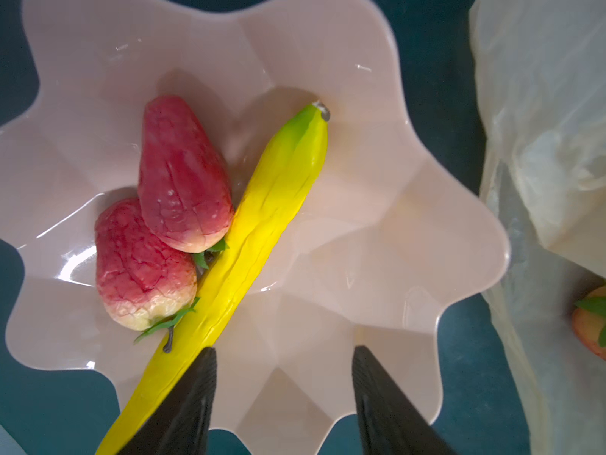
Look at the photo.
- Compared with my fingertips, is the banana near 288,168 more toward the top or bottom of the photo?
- The banana near 288,168 is closer to the top edge than the fingertips.
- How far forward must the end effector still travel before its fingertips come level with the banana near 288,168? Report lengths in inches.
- The approach depth from the fingertips to the banana near 288,168 is about 1.9 in.
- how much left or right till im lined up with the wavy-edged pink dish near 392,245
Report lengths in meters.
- Laterally, the wavy-edged pink dish near 392,245 lies away from the gripper tips by 0.059 m right.
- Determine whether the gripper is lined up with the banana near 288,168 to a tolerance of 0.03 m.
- no
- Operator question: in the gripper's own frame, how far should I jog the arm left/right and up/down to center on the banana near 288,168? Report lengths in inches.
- In the tool frame, pointing the fingers straight at the banana near 288,168 calls for a shift of 0.1 in right and 2.3 in up.
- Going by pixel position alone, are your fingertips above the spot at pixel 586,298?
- No.
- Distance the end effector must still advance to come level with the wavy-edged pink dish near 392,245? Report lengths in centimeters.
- Only counting the approach direction, the wavy-edged pink dish near 392,245 is forward of the fingertip plane by 5.5 cm.
